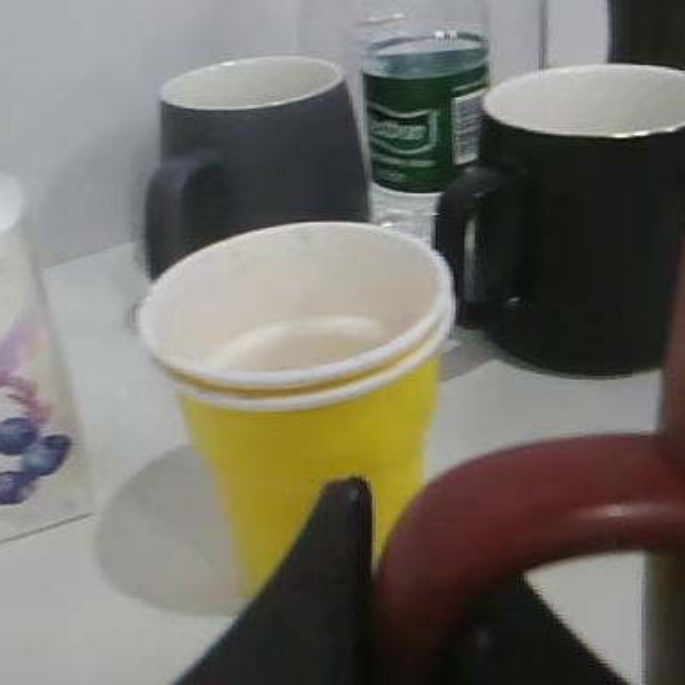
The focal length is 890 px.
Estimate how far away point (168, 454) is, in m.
0.290
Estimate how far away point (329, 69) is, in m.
0.370
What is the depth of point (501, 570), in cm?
7.7
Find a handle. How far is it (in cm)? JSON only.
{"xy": [483, 206], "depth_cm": 29.9}
